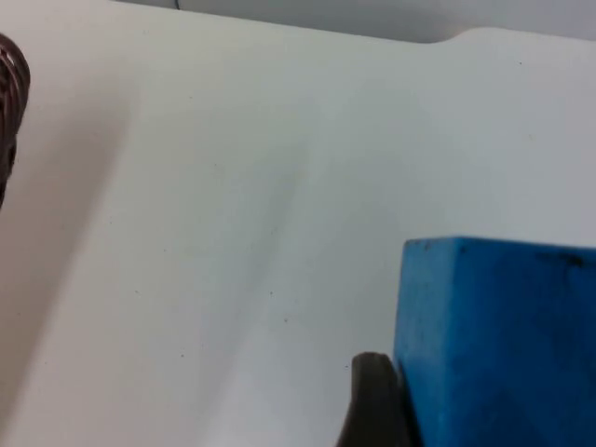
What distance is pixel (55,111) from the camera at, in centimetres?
48.4 cm
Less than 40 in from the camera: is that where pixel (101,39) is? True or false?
true
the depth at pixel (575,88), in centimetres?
49.5 cm
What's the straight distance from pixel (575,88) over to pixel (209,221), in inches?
13.2 in
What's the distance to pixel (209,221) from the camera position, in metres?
0.444 m
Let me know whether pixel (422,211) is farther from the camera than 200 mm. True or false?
true
